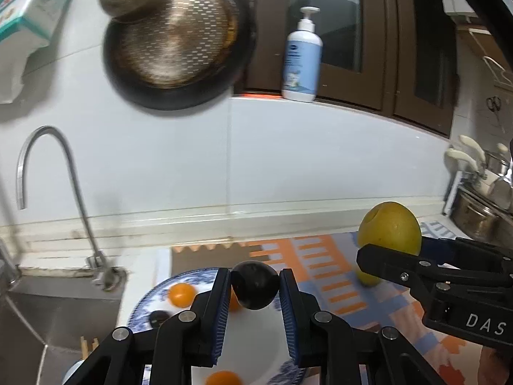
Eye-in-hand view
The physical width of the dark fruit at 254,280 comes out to 2.4 centimeters.
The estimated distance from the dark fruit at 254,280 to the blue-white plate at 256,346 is 15.7 centimeters.
